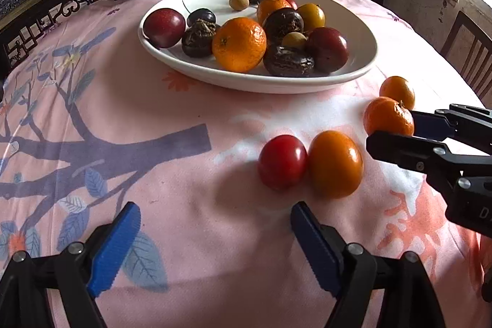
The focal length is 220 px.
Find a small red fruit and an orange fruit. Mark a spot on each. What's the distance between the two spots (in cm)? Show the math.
Small red fruit: pixel (281, 166), depth ≈ 11.0 cm
Orange fruit: pixel (239, 43), depth ≈ 14.7 cm
Gap across the image ≈ 8.6 cm
Depth gap = 14.7 - 11.0 = 3.7 cm
Straight-line distance = sqrt(gap across the image^2 + depth gap^2) = sqrt(8.6^2 + 3.7^2) = 9.4 cm
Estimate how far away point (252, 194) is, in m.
0.13
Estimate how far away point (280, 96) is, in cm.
16.7
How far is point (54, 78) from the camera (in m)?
0.22
